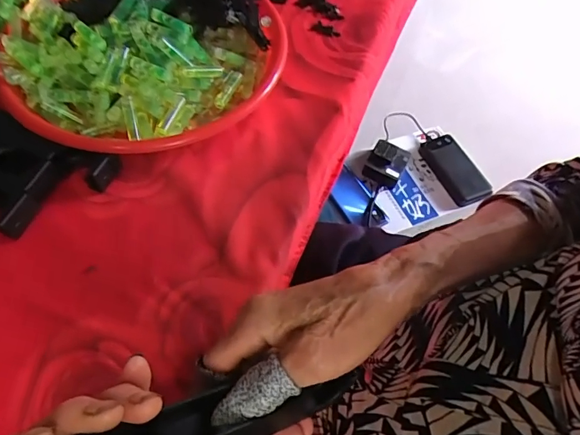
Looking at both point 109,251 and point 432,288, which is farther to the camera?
point 109,251

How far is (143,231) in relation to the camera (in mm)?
330

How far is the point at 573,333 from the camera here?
0.687ft

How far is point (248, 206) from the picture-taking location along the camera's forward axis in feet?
1.147

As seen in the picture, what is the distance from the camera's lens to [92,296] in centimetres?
30.6

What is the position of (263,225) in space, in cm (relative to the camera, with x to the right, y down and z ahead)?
(-2.1, 0.6, 34.3)

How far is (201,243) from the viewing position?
329mm

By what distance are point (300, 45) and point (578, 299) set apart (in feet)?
1.093

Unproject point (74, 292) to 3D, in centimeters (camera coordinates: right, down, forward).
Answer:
(-15.1, 5.2, 30.8)

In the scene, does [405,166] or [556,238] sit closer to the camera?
[556,238]

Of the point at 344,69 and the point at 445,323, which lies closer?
the point at 445,323

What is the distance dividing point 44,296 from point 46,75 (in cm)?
18.4

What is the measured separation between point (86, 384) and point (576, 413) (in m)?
0.266

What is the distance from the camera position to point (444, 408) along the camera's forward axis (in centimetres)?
24.1

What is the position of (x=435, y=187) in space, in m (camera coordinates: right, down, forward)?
(0.286, -0.058, 0.863)

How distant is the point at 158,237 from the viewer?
0.327m

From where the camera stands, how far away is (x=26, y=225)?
325mm

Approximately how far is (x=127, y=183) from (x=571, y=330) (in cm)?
31.1

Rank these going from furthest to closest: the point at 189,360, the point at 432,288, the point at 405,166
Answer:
the point at 405,166
the point at 189,360
the point at 432,288

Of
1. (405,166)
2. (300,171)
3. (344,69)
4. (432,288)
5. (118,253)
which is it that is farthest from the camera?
(405,166)

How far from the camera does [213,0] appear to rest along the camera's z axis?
39.9cm

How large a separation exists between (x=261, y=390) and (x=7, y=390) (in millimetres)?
174

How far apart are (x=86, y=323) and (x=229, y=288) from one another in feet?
0.321
